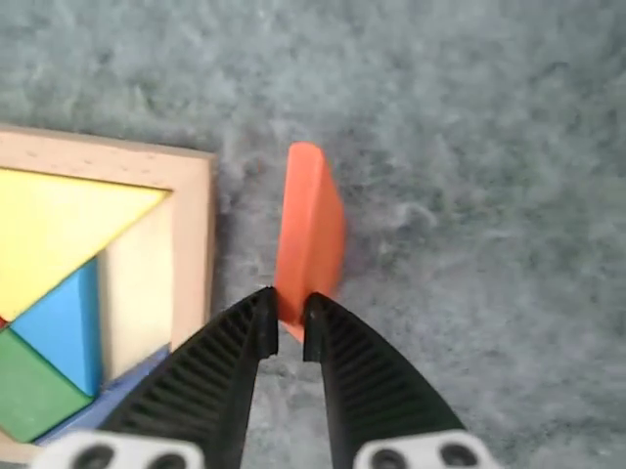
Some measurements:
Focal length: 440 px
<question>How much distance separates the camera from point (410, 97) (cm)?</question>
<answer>Looks like 11.7 centimetres.</answer>
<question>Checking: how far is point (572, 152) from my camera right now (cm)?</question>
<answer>Its depth is about 12.2 centimetres.</answer>
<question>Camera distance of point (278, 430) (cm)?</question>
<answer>Around 16.2 centimetres.</answer>
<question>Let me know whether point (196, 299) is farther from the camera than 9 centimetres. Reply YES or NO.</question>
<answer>YES</answer>
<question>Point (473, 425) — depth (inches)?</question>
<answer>Depth: 6.3 inches.</answer>
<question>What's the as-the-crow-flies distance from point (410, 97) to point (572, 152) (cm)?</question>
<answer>Around 4.8 centimetres.</answer>
